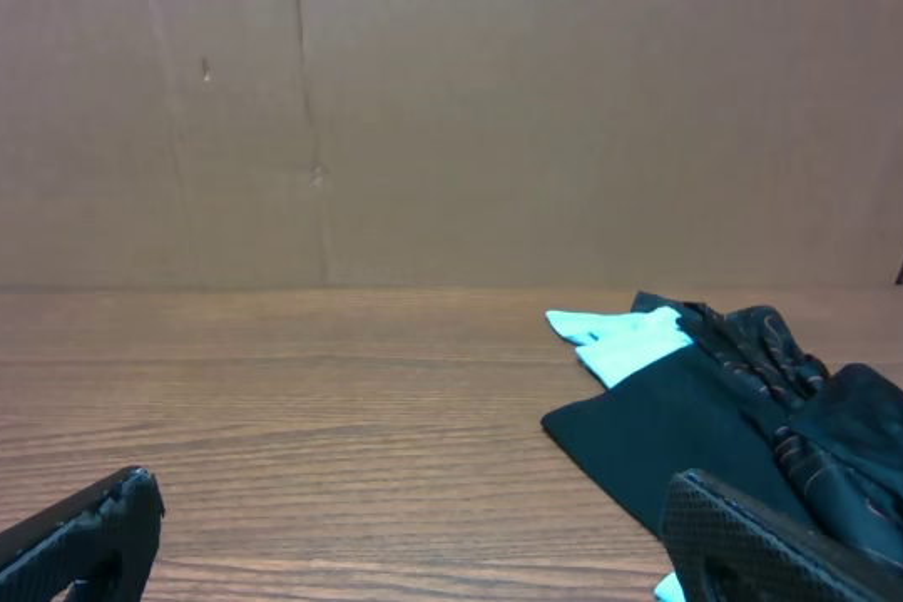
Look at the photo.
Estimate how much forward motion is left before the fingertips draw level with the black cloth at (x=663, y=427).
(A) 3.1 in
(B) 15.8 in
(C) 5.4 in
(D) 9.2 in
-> D
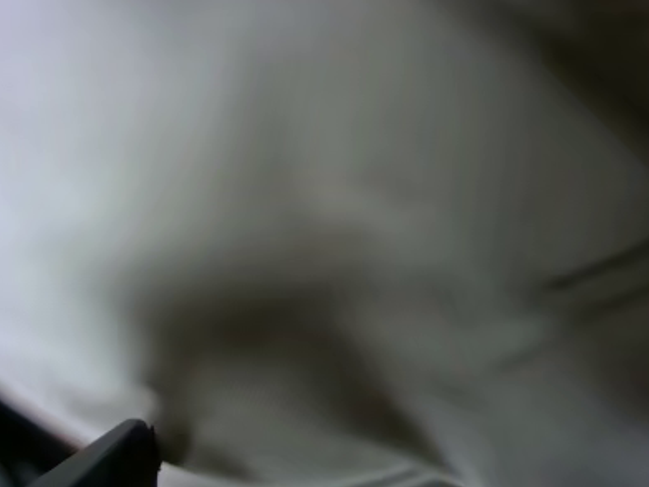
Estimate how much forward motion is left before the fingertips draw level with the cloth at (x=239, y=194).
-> 0.7 in.
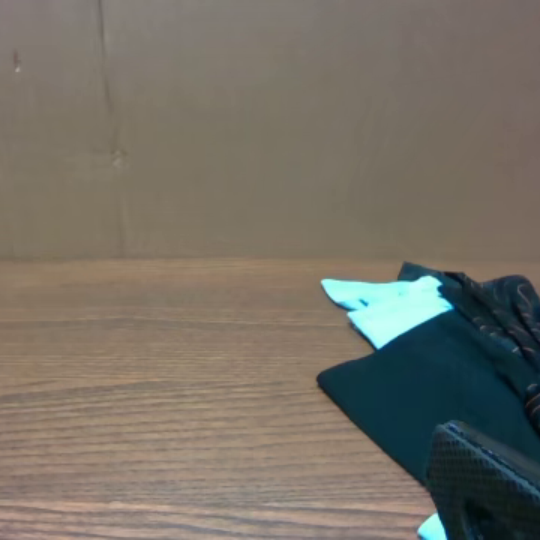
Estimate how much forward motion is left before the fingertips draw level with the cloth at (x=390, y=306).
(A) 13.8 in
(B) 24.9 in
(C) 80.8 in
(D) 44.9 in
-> A
